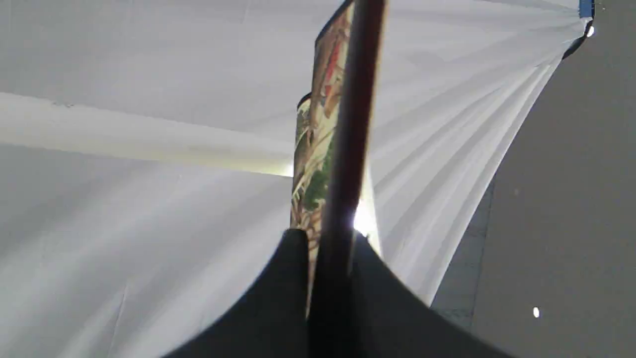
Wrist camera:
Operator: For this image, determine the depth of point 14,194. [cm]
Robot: Looks like 111.3 centimeters.
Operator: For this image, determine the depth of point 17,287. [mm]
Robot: 1170 millimeters or so.
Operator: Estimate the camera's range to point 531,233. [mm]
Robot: Estimated at 3478 millimeters.
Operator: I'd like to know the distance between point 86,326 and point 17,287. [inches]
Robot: Just about 7.9 inches.
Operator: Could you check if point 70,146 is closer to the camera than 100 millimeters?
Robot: no
